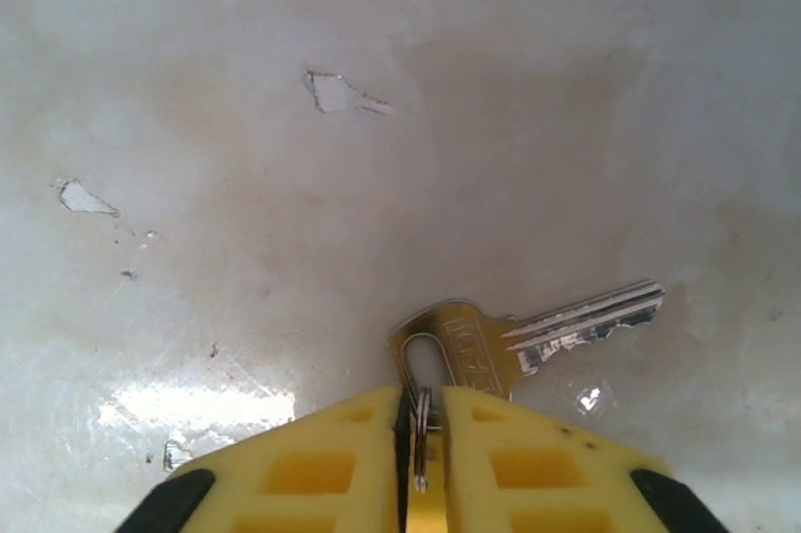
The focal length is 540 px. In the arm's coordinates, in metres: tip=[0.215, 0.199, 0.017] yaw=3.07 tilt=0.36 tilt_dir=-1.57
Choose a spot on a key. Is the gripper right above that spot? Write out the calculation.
Key: at (490, 353)
Going straight down, the gripper lands at: (425, 390)
Offset right in the image ≈ 0.013 m
Offset up in the image ≈ 0.007 m
Image right, in the arm's axes = (cos(yaw), sin(yaw)) = (cos(3.07), sin(3.07)) = (-0.997, 0.072)
Image up, in the arm's axes = (-sin(yaw), cos(yaw)) = (-0.072, -0.997)
Move = offset right * image right + offset up * image up = 0.013 * (-0.997, 0.072) + 0.007 * (-0.072, -0.997) = (-0.013, -0.006) m
Target = tip + move = (0.215, 0.199) + (-0.013, -0.006) = (0.202, 0.193) m
Length of the move = sqrt((-0.013)^2 + (-0.006)^2) = 0.014 m
Lined up (within 0.02 m)? 0.014 < 0.02, so yes
